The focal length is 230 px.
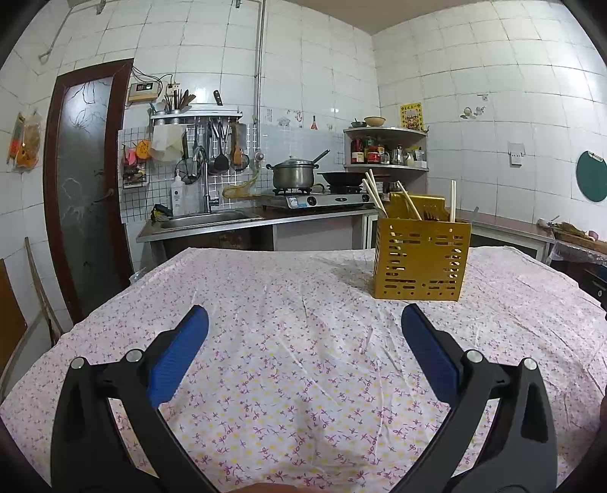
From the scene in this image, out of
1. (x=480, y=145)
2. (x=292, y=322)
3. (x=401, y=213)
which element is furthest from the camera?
(x=480, y=145)

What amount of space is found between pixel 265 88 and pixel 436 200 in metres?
1.609

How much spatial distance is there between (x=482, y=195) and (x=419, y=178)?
0.630 meters

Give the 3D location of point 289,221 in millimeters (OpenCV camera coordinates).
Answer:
(-64, -98, 1114)

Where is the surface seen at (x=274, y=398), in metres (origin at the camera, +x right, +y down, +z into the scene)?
(-0.026, 0.140, 0.176)

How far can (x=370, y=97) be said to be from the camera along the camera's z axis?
6.568 ft

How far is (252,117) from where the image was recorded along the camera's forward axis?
1466 mm

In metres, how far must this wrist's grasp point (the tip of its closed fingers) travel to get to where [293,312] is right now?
0.204

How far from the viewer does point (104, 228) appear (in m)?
1.081

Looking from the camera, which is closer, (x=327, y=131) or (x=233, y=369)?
(x=233, y=369)

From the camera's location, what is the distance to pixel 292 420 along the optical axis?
0.151 metres

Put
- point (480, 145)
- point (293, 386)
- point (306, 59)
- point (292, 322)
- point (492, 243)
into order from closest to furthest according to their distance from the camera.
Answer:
1. point (293, 386)
2. point (292, 322)
3. point (492, 243)
4. point (480, 145)
5. point (306, 59)

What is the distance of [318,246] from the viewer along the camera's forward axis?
1334 millimetres

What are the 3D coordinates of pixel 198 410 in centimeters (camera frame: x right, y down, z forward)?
(-9.1, 14.6, 14.9)

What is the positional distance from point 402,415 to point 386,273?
23.1 cm

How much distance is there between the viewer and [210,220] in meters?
1.182

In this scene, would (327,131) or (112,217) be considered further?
(327,131)

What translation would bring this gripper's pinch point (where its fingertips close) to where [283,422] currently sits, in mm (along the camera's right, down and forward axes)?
(-16, 112, 18)

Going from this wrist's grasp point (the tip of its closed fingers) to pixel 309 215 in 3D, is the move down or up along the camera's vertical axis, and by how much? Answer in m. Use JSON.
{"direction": "up", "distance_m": 0.172}

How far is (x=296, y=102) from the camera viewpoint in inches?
63.77

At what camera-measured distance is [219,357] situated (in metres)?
0.224

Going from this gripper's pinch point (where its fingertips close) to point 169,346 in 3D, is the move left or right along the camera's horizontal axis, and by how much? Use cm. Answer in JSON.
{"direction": "left", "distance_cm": 5.0}

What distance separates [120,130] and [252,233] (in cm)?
111.5

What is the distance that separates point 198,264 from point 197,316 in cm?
44.0

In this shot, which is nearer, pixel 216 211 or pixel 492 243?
pixel 492 243

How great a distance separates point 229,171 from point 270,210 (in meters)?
0.407

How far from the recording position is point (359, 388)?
186mm
